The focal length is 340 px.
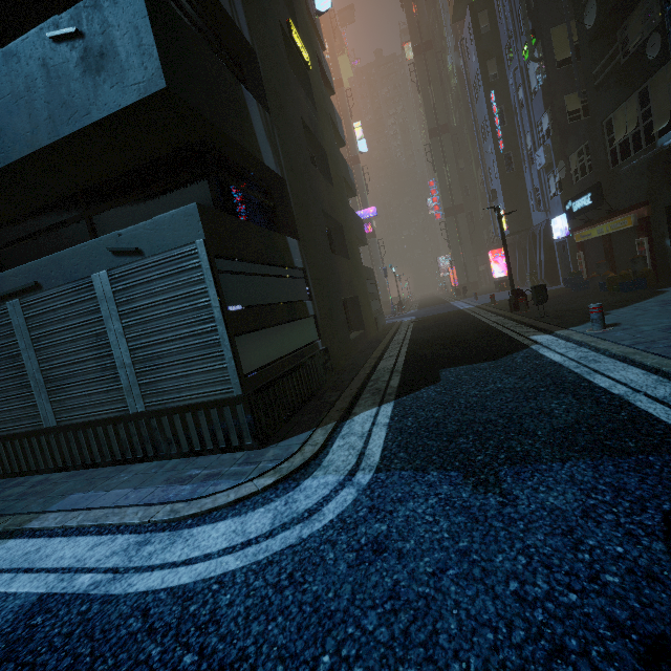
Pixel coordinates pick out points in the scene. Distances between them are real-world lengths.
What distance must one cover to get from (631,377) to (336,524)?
4314mm

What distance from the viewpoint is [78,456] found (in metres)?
5.64

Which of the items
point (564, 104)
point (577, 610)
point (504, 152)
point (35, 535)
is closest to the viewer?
point (577, 610)

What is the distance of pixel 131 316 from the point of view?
4.96m

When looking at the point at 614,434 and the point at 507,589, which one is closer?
the point at 507,589

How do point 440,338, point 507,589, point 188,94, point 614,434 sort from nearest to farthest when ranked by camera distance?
point 507,589 → point 614,434 → point 188,94 → point 440,338

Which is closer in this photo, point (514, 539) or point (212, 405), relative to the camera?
point (514, 539)

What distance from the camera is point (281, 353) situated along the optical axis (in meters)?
6.23

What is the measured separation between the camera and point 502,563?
2.07 meters

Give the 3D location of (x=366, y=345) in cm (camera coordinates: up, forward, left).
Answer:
(-39, 1307, -120)

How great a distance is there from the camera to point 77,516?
13.2 ft

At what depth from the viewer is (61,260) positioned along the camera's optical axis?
521cm

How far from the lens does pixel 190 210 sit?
4.54 meters

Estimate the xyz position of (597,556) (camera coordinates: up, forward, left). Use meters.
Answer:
(-1.30, 1.97, -1.54)

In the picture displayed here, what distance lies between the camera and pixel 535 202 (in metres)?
20.0

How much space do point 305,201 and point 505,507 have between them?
29.1ft

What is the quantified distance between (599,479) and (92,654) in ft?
12.2

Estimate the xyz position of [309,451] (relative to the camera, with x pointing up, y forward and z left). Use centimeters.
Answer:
(-150, 434, 33)

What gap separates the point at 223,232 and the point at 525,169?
2407 centimetres

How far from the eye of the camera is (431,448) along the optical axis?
12.3ft

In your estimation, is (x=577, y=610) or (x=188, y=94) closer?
(x=577, y=610)

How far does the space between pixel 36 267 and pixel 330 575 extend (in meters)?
6.27

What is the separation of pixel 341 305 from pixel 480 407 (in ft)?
23.1
